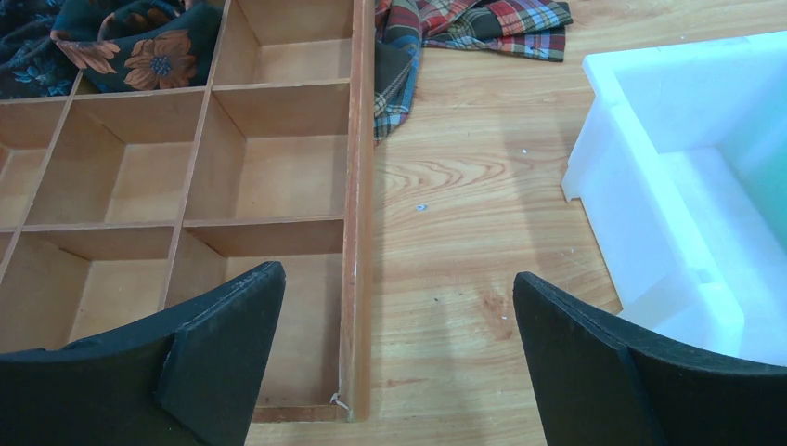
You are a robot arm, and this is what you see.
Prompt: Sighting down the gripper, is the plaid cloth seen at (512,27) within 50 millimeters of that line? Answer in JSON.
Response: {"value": false}

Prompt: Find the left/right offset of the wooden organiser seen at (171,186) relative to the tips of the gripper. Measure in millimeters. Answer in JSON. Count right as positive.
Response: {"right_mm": -149}

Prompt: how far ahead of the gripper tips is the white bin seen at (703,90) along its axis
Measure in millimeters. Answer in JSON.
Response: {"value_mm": 118}

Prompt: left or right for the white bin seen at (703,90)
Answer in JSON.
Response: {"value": "right"}

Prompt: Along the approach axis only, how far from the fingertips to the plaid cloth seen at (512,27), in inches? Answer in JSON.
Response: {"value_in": 10}

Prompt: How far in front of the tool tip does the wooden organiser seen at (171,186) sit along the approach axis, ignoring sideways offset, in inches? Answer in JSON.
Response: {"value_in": 4}

